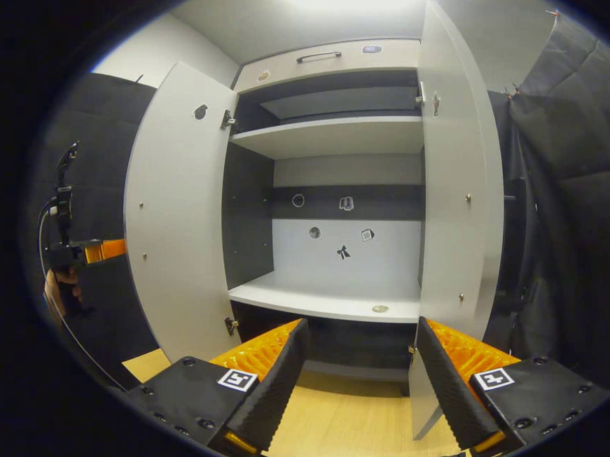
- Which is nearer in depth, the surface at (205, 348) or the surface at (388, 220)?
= surface at (205, 348)
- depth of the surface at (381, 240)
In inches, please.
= 26.5
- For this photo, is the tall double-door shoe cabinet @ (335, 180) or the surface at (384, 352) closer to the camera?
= surface at (384, 352)
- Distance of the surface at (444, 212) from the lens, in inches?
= 9.4
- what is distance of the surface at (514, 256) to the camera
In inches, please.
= 24.8
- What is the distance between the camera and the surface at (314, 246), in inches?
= 30.0
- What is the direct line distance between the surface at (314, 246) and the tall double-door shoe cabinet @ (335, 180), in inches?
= 10.2
